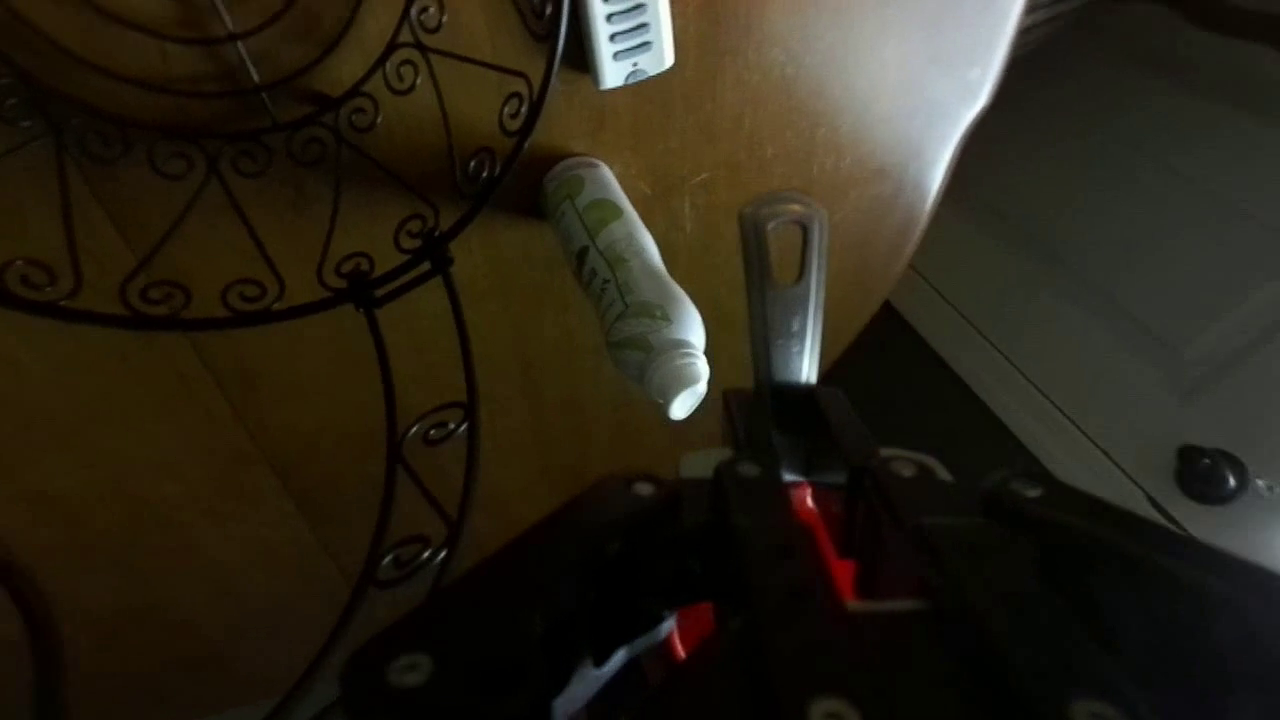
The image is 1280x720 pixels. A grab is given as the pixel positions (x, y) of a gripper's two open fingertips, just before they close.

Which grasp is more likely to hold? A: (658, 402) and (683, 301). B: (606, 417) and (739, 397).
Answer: A

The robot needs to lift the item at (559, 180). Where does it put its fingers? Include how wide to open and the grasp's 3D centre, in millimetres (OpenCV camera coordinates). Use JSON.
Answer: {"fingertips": [[589, 382], [737, 338]], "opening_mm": 84, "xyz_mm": [11, -2, 387]}

